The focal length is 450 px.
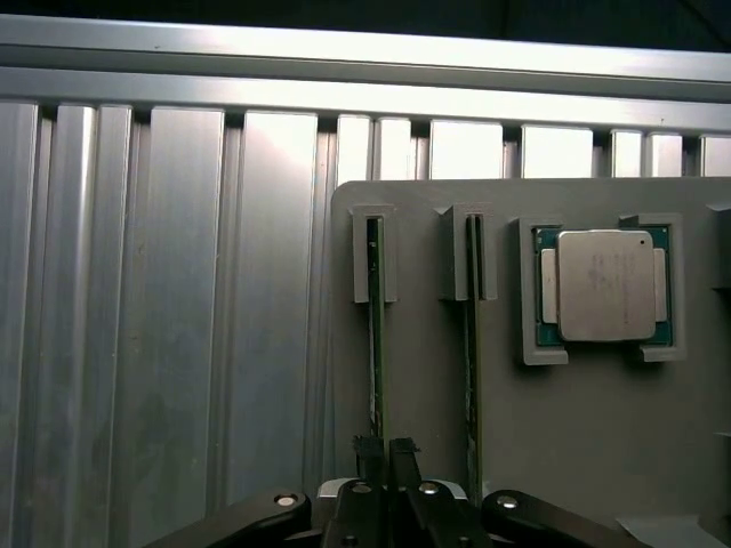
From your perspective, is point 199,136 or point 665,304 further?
point 199,136

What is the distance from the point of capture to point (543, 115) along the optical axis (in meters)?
0.195

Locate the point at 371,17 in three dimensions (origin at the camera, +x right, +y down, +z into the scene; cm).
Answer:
(1.8, -65.8, 112.1)

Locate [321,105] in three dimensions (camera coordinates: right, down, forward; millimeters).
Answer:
(-19, -75, 193)

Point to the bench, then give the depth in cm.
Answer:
[137,319], 19.0 cm

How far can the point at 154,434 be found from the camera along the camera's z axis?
188 millimetres

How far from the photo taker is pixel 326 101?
19.3 cm

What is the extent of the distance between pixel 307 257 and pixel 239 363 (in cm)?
5.3

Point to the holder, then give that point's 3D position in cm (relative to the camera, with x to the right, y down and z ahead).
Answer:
(595,434), at (9.4, 6.3, 18.2)

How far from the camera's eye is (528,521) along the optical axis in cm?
9.3

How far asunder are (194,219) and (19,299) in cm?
8.1

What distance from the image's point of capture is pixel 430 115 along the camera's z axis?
19.4 centimetres

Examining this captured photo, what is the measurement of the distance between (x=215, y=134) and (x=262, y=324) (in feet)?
0.278

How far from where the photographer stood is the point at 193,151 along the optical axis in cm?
19.3

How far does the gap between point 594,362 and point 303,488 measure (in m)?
0.132

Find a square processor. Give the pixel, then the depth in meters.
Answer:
[602, 285], 0.170 meters

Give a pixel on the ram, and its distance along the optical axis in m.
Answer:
[375,331], 0.164 m

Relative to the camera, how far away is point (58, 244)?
19.0 centimetres

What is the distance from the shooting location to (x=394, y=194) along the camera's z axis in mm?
185
